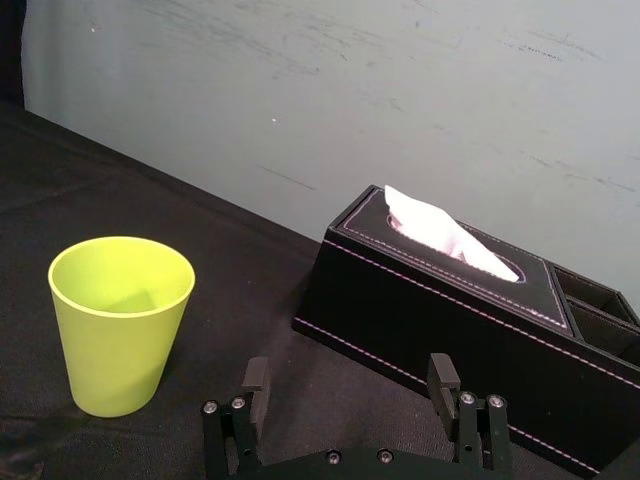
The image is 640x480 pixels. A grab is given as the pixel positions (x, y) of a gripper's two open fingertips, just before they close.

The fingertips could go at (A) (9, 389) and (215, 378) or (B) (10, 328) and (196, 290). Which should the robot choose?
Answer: B

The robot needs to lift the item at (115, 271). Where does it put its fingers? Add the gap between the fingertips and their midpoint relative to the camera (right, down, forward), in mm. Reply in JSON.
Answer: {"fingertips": [[23, 316], [207, 315]], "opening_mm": 84, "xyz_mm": [-102, 35, 200]}

